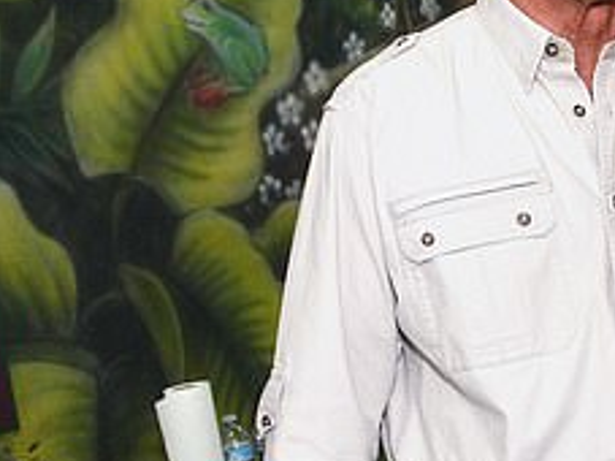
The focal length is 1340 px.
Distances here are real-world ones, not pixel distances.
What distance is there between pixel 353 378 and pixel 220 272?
2.31 metres

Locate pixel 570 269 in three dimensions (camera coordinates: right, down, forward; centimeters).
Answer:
(33, 5, 166)

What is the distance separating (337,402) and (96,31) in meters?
2.28

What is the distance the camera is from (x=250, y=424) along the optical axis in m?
4.07

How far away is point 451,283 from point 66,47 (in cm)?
225

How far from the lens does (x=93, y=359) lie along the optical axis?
3698mm

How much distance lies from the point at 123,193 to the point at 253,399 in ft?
2.52

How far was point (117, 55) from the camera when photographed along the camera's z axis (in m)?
3.77

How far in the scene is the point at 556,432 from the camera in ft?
5.27

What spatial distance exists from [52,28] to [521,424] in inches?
93.6

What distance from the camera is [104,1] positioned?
375cm

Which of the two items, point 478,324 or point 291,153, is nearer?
point 478,324

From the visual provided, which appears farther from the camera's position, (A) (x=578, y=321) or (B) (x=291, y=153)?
(B) (x=291, y=153)

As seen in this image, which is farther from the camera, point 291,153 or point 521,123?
point 291,153

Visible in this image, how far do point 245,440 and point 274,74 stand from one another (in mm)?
1304

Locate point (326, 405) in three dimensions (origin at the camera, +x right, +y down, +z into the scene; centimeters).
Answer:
(2, 22, 167)

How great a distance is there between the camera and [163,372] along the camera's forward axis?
152 inches

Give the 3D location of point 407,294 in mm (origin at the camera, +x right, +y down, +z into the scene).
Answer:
(127, 80, 1691)

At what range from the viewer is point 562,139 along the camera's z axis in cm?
171

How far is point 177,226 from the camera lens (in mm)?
3889

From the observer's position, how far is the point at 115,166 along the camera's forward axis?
376cm
